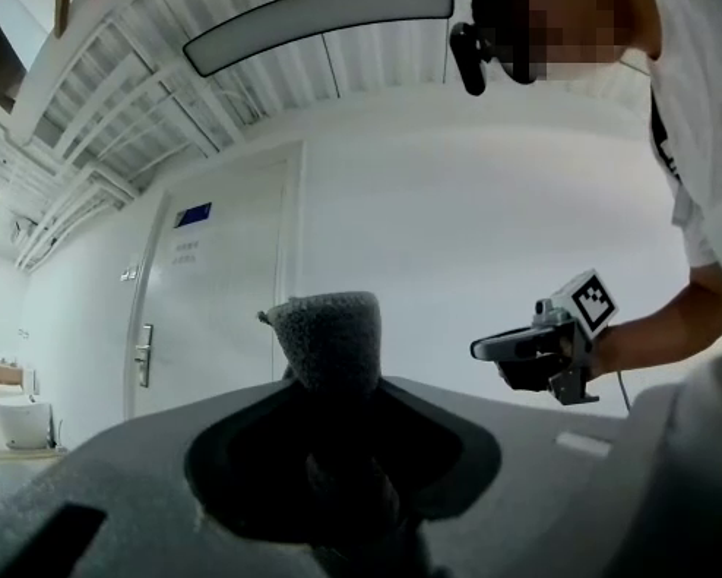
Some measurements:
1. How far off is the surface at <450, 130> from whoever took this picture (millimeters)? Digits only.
989
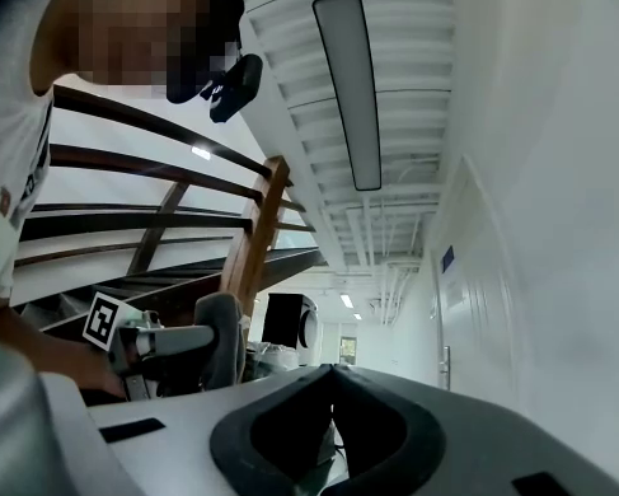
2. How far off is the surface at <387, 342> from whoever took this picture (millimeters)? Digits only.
4178
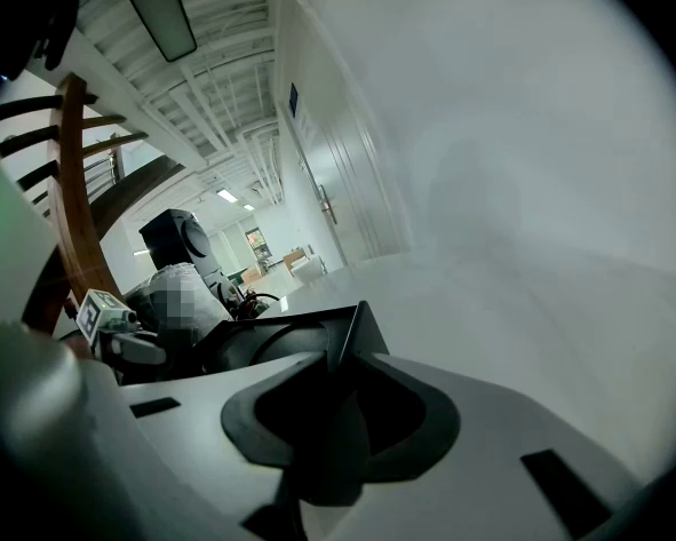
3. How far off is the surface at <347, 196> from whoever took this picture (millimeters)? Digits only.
961
